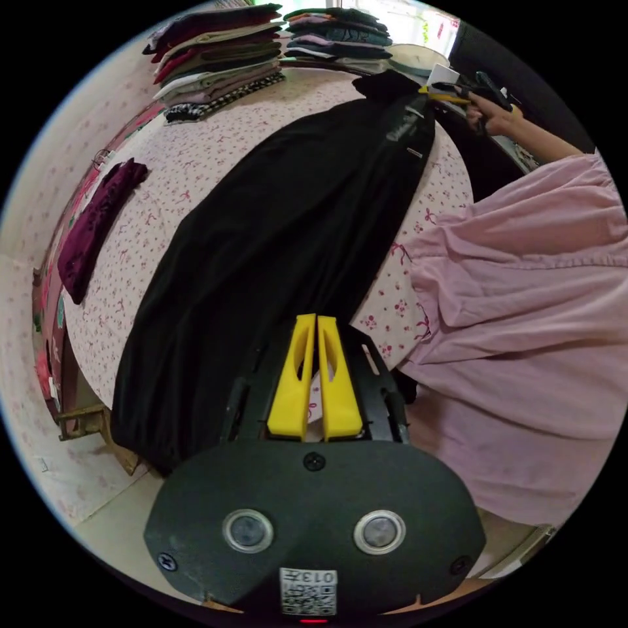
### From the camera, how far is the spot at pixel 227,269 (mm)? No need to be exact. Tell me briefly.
Roughly 266 millimetres.

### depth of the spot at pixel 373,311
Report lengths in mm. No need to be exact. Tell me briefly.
Maybe 275 millimetres.

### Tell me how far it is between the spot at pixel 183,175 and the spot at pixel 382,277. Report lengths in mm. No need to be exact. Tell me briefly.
~535 millimetres

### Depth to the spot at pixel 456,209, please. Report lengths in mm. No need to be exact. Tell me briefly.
Roughly 291 millimetres from the viewpoint.

